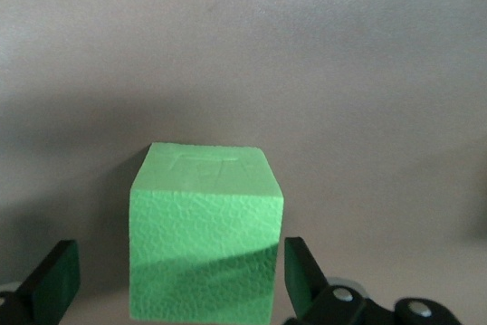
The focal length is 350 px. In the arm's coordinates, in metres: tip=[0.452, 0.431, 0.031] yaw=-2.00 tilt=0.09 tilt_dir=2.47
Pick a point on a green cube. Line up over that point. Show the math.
Green cube: pixel (205, 245)
Where the gripper would land: (182, 243)
Offset right in the picture ≈ 0.011 m
Offset up in the picture ≈ 0.012 m
Picture right, in the arm's axes = (cos(yaw), sin(yaw)) = (cos(-2.00), sin(-2.00)) = (-0.416, -0.909)
Picture up, in the arm's axes = (-sin(yaw), cos(yaw)) = (0.909, -0.416)
Move = offset right × picture right + offset up × picture up = 0.011 × (-0.416, -0.909) + 0.012 × (0.909, -0.416) = (0.006, -0.015) m
New position = tip + move = (0.452, 0.431) + (0.006, -0.015) = (0.458, 0.416) m
Length of the move = √(0.006² + (-0.015)²) = 0.016 m
Lined up to begin with (within 0.02 m)? 0.016 < 0.02, so yes
